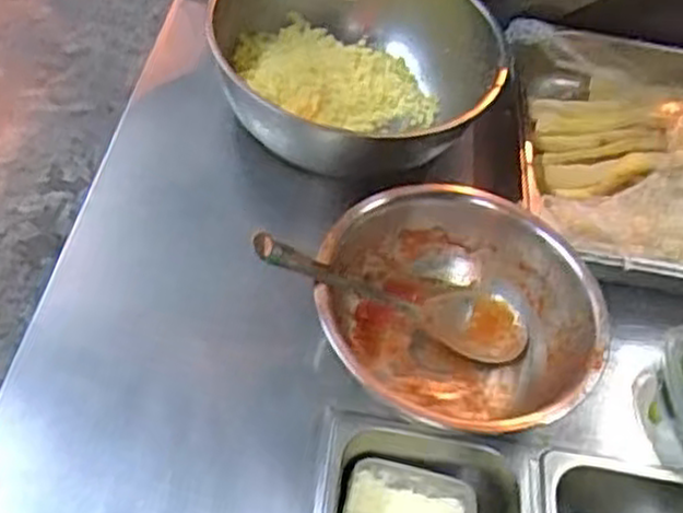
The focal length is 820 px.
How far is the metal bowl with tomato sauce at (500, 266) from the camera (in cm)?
70.9
